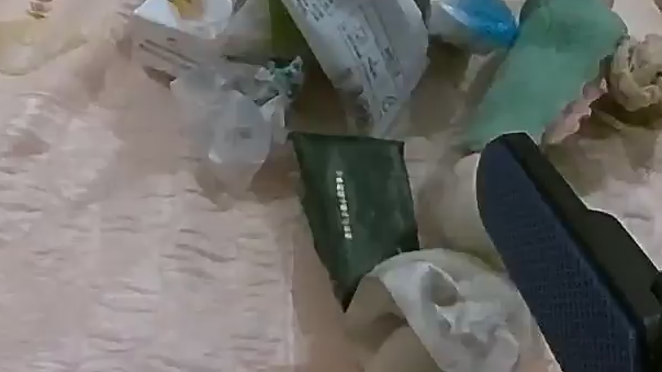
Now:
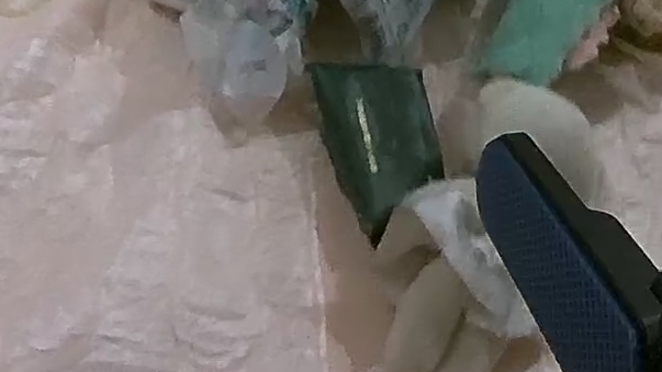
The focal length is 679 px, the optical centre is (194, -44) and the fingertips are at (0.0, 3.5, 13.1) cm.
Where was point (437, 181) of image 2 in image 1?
[408, 252]
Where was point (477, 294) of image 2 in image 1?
[440, 363]
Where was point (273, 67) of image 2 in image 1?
[257, 136]
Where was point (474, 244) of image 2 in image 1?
[439, 314]
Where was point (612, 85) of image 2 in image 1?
[595, 158]
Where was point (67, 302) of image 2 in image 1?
[50, 349]
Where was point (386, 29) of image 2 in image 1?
[371, 101]
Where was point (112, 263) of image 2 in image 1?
[95, 316]
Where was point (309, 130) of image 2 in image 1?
[290, 197]
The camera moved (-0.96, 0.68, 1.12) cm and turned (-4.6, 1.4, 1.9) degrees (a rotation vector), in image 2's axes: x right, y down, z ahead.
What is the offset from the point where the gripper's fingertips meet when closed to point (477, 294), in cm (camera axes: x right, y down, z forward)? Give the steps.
In image 1: (440, 363)
Lens distortion: large, but it has little effect on this depth
Corrected for the turn = (440, 363) rotated by (4.6, -1.4, -1.9) degrees = (423, 282)
Shift in x = 423 − 477 = -54 px
Pixels from centre = 423 − 194 = 229 px
Depth = (focal length × move right − pixels from centre × move ahead) ÷ shift = (679 × (-0.96) − 229 × 1.12) ÷ (-54) = (-651.84 − 256.48) ÷ (-54) = -908.32 ÷ (-54) = 16.8 cm
Right of the camera ≈ 8.3 cm
Down from the camera ≈ 9.9 cm
From the fingertips = (right, down, depth) − fingertips = (8.3, 9.9, 16.8) − (0.0, 3.5, 13.1) = (8.3, 6.4, 3.7) cm
Between the fingers? no
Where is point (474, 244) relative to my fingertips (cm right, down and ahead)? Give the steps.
In image 1: (439, 314)
Lens distortion: large, but it has little effect on this depth
Corrected for the turn = (439, 314) rotated by (4.6, -1.4, -1.9) degrees = (422, 237)
Shift in x = 422 − 474 = -52 px
Pixels from centre = 422 − 194 = 228 px
Depth = (focal length × move right − pixels from centre × move ahead) ÷ shift = (679 × (-0.96) − 228 × 1.12) ÷ (-52) = (-651.84 − 255.36) ÷ (-52) = -907.2 ÷ (-52) = 17.4 cm
Right of the camera ≈ 8.2 cm
Down from the camera ≈ 8.5 cm
From the fingertips = (right, down, depth) − fingertips = (8.2, 8.5, 17.4) − (0.0, 3.5, 13.1) = (8.2, 5.0, 4.3) cm
Between the fingers? no
